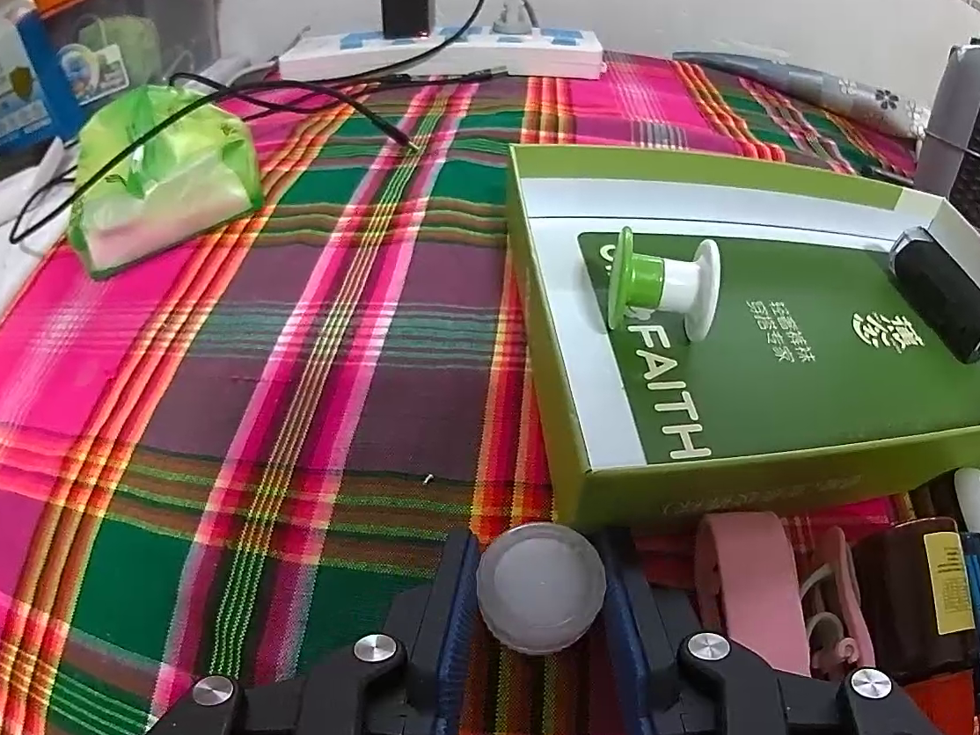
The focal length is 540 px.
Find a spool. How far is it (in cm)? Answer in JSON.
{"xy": [684, 288], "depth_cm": 16.0}
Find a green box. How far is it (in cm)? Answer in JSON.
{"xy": [787, 427], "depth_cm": 15.6}
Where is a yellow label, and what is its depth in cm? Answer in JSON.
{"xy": [943, 546], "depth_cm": 9.9}
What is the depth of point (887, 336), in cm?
19.0
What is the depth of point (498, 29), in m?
0.355
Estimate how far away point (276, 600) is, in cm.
11.6
